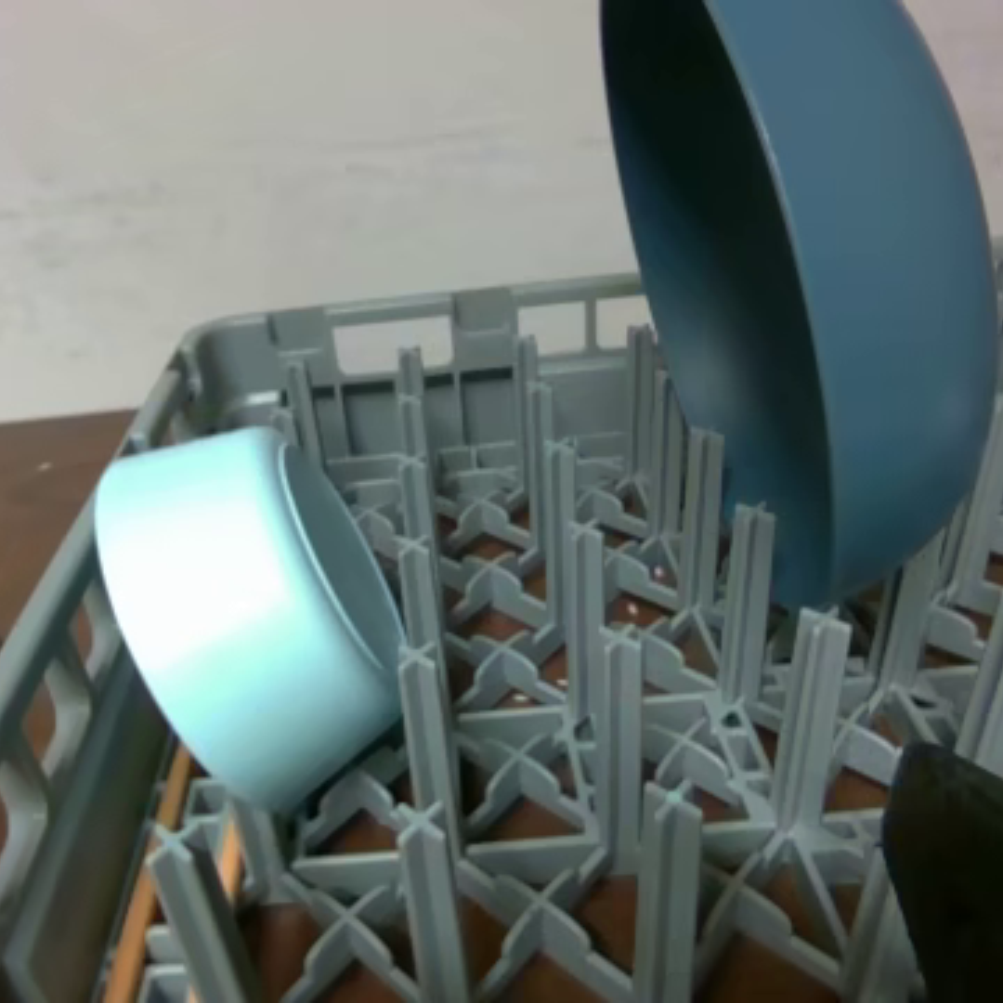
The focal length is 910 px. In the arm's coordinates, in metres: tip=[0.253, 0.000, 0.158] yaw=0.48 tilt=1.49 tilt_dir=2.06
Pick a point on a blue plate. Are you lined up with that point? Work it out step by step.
Blue plate: at (789, 143)
Going straight down, the gripper lands: below the image
Gap right in the image ≈ 0.074 m
Gap up in the image ≈ 0.115 m
Image right, in the arm's axes = (cos(yaw), sin(yaw)) = (cos(0.48), sin(0.48)) = (0.887, 0.462)
Image up, in the arm's axes = (-sin(yaw), cos(yaw)) = (-0.462, 0.887)
Move = gap right * image right + gap up * image up = 0.074 * (0.887, 0.462) + 0.115 * (-0.462, 0.887) = (0.013, 0.136) m
New position = tip + move = (0.253, 0.000) + (0.013, 0.136) = (0.266, 0.136) m
Distance to move = sqrt(0.013^2 + 0.136^2) = 0.137 m
Lined up (within 0.02 m)? 0.137 >= 0.02, so no
